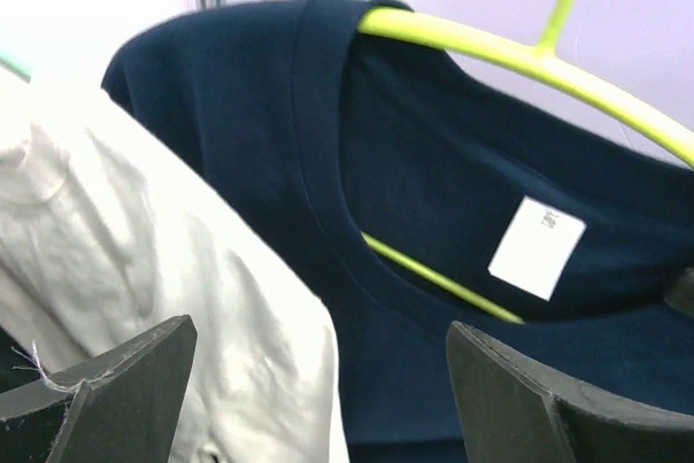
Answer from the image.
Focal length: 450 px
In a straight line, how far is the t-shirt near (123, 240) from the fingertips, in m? Around 0.13 metres.
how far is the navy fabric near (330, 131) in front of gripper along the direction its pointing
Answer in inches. Around 4 inches.
